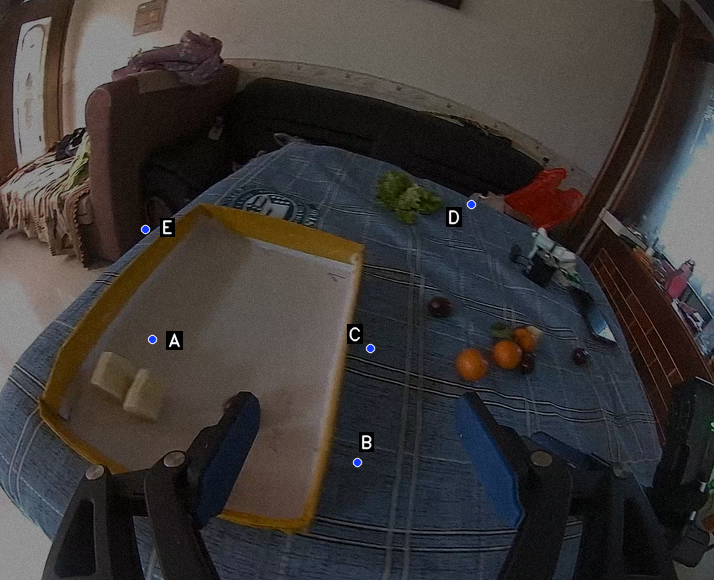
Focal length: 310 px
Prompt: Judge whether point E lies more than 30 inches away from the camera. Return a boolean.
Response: true

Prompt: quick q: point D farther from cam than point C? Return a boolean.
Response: true

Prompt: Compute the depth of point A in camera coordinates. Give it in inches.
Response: 9.2

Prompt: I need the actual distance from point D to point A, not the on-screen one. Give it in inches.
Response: 27.6

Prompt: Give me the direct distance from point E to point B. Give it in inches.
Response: 60.1

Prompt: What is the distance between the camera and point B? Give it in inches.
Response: 8.3

